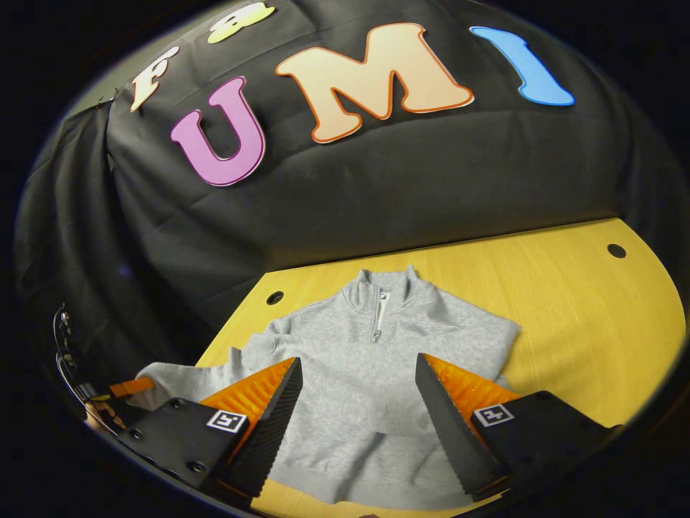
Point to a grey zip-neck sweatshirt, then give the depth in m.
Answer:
[364,353], 0.327 m

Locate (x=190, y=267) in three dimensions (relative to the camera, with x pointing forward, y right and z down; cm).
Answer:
(69.5, -55.9, 3.2)

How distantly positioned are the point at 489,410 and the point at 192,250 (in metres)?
0.834

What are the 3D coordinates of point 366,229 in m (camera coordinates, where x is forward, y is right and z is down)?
(0.563, 0.054, -0.084)

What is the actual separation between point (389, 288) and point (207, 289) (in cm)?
68.3

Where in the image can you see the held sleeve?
(185, 373)

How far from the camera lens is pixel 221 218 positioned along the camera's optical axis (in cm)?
58.7

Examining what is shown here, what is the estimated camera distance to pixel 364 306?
1.428ft

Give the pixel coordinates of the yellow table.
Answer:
[579, 324]

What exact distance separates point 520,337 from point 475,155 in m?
0.390

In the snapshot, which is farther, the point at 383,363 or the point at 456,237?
the point at 456,237

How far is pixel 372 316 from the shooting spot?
0.409 m

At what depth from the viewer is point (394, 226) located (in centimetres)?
53.3

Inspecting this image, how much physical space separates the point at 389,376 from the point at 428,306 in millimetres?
138

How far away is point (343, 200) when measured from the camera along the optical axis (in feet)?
1.749

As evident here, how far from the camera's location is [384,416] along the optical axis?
21.1cm

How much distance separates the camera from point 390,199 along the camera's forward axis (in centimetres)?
50.0

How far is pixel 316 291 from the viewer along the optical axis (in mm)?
565

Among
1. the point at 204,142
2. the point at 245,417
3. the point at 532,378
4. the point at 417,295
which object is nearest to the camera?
the point at 245,417

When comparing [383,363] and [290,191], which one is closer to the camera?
[383,363]
